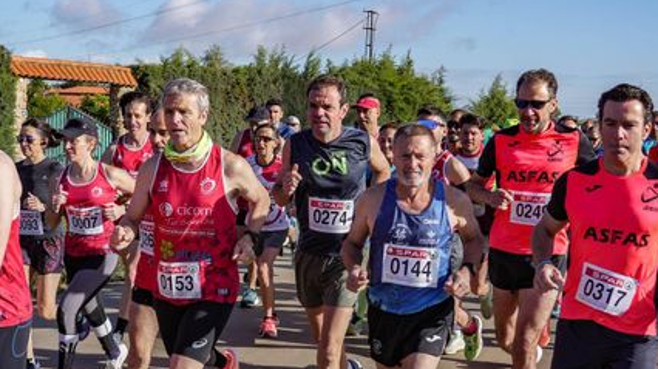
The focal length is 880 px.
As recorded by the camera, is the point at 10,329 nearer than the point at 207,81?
Yes

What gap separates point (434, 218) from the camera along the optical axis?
445cm

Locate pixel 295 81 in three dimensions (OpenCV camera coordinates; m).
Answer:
(-0.98, -2.99, 25.74)

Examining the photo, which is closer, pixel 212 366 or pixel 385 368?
pixel 385 368

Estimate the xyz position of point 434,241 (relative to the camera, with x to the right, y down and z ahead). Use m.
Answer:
(0.52, 0.28, 4.40)

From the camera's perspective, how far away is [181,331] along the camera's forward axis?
4416mm

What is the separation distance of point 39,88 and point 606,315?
33125 mm

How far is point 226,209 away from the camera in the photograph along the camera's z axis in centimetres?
458

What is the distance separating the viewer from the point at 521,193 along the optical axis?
561 centimetres

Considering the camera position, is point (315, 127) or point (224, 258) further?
point (315, 127)

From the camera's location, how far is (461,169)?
6247mm

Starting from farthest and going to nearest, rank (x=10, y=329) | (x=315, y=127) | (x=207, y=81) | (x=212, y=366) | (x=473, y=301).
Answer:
1. (x=207, y=81)
2. (x=473, y=301)
3. (x=212, y=366)
4. (x=315, y=127)
5. (x=10, y=329)

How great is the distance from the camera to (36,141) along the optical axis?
714 centimetres

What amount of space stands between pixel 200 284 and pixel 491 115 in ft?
101

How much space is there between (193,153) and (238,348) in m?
3.52

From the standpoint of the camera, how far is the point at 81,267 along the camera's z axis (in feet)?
20.5

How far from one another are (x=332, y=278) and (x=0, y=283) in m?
2.06

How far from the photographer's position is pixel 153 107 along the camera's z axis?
7.74 m

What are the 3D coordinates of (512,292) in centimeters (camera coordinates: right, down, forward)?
(112, 67, 554)

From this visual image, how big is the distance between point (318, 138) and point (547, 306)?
1770mm

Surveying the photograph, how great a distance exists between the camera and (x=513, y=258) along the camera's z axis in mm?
5500

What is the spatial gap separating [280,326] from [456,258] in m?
4.29

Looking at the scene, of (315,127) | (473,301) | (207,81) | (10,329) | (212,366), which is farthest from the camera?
(207,81)
